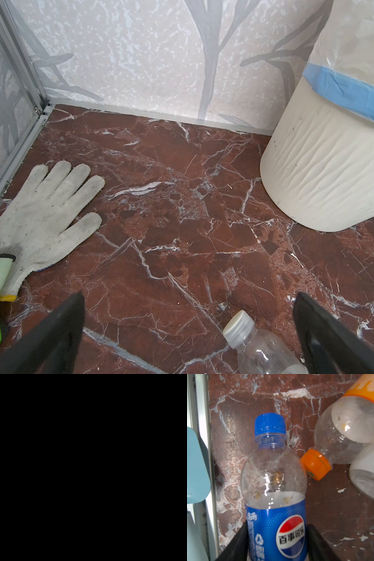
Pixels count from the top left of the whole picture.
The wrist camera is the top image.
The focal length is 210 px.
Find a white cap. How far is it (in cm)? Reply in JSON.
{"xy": [238, 325], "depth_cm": 25.9}
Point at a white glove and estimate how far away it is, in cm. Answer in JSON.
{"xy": [46, 210], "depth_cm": 33.6}
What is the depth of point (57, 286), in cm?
29.3
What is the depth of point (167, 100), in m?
0.507
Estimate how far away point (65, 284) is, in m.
0.295
